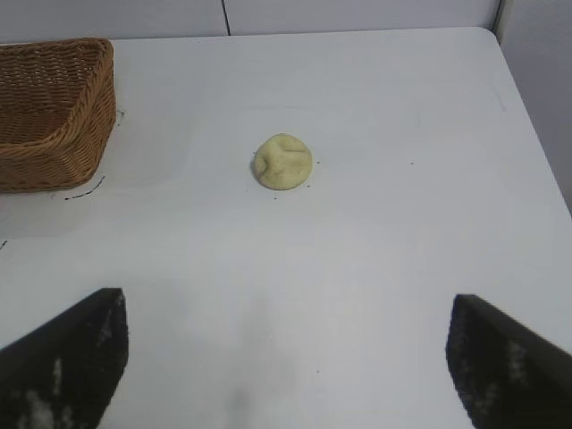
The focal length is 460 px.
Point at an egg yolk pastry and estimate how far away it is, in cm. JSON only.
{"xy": [283, 161], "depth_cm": 46.7}
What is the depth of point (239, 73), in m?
0.632
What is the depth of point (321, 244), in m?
0.440
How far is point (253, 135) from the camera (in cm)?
54.7
